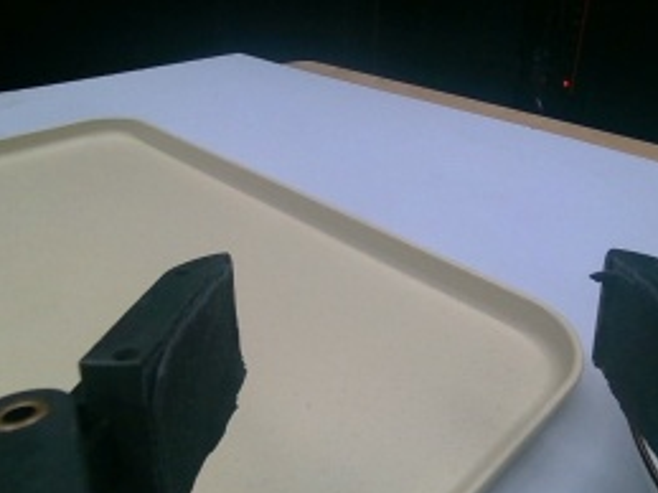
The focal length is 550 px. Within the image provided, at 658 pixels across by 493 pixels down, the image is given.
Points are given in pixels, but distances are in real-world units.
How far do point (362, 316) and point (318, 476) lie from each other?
0.077 meters

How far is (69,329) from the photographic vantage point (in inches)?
8.68

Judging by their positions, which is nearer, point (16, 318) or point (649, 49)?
point (16, 318)

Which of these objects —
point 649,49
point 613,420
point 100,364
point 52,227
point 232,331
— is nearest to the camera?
point 100,364

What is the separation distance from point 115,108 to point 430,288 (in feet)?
1.196

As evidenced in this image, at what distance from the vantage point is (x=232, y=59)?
0.648 m

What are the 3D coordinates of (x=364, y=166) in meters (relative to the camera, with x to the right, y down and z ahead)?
(0.024, -0.053, 0.365)

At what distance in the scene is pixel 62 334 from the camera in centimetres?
21.9

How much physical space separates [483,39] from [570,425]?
5.257 feet

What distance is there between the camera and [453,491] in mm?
148

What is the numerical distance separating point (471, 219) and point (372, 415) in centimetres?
15.4

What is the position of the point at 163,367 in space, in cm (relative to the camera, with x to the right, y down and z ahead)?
(-2.0, 1.5, 6.9)

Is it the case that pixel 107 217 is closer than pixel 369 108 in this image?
Yes

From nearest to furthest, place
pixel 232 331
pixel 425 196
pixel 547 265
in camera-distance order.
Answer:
pixel 232 331, pixel 547 265, pixel 425 196

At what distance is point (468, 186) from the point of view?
334 millimetres

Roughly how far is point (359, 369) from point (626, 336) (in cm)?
11.7

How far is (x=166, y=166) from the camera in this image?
14.41 inches

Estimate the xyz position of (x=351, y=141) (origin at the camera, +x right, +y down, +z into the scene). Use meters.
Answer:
(0.018, -0.078, 0.411)

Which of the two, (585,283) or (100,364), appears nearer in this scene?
(100,364)

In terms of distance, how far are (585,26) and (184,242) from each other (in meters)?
1.957

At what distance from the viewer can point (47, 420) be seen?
6.3 centimetres

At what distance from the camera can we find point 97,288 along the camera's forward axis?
9.63 inches

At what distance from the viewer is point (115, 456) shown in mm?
68
